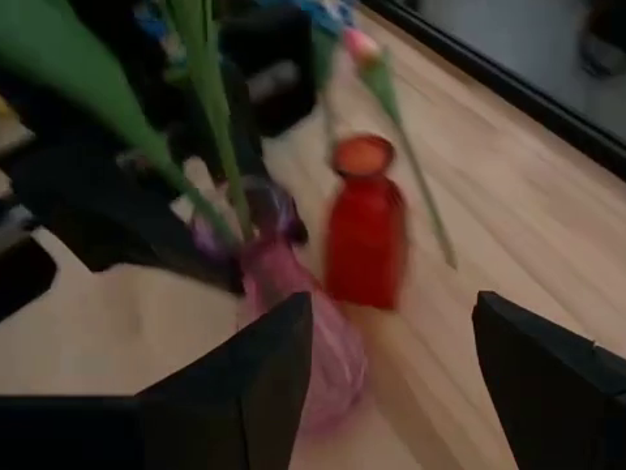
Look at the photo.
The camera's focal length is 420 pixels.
what is distance of the point at (140, 350) to the camera
A rough figure will do.
Answer: approximately 11in
Say the depth of the point at (487, 92). A rough figure will do.
Answer: approximately 17in
Depth of the point at (97, 252) from the viewer? A rough figure will do.
Answer: approximately 7in
Along the viewing direction, how far away is the point at (453, 230)? A rough figure will do.
Answer: approximately 13in
quick q: the point at (354, 434) farther from cam than the point at (137, 209)?
Answer: yep
What's the straight distance from the point at (487, 92) over to the point at (97, 252)? A rough figure will do.
Answer: approximately 16in
Tell me if the point at (63, 270) is nearer to the camera than 31in.
Answer: yep
